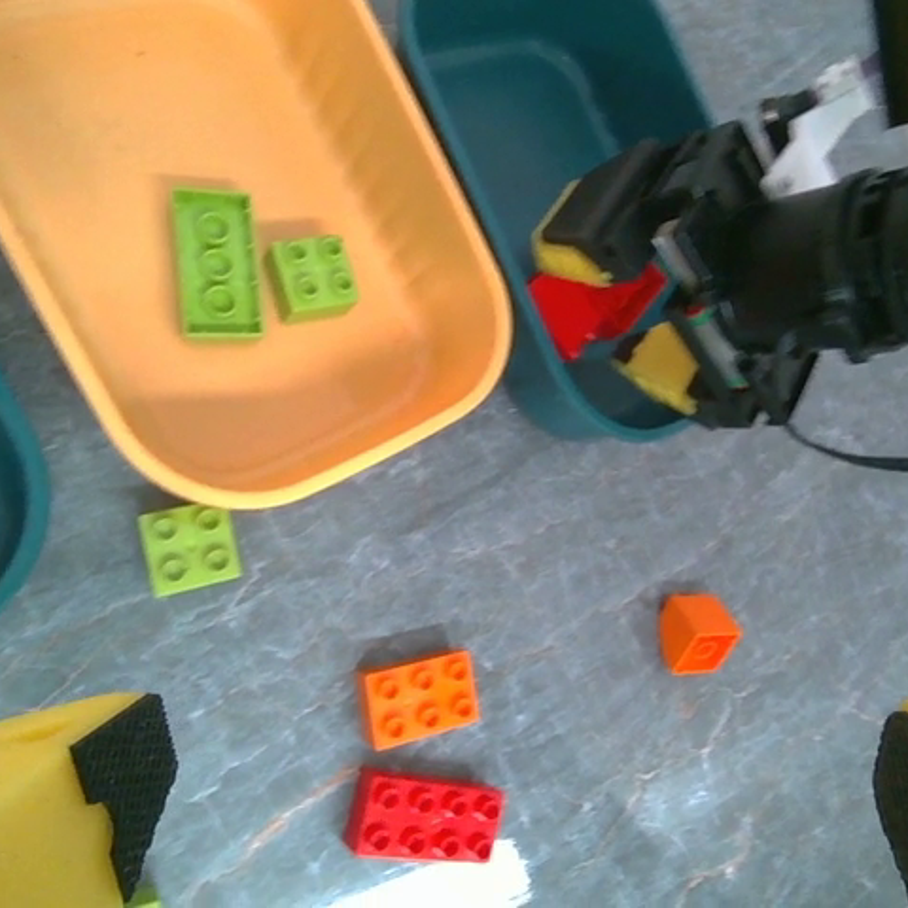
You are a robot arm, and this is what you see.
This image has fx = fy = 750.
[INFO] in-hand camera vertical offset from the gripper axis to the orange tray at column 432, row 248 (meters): 0.011 up
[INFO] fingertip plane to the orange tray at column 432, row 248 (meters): 0.270
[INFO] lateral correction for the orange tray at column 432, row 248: left
